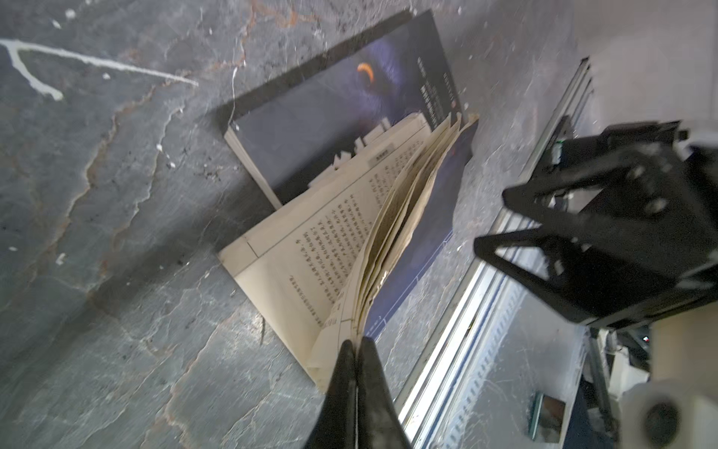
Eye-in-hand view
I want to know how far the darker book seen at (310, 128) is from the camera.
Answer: Looking through the camera, the darker book seen at (310, 128) is about 16.0 cm away.
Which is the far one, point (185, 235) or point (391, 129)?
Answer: Between point (185, 235) and point (391, 129), the more distant from the lens is point (391, 129).
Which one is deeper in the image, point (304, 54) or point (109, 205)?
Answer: Between point (109, 205) and point (304, 54), the more distant from the lens is point (304, 54).
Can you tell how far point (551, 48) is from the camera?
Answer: The camera depth at point (551, 48) is 44.4 cm.
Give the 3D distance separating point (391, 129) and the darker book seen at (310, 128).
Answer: The real-world distance between point (391, 129) and the darker book seen at (310, 128) is approximately 7.3 cm.
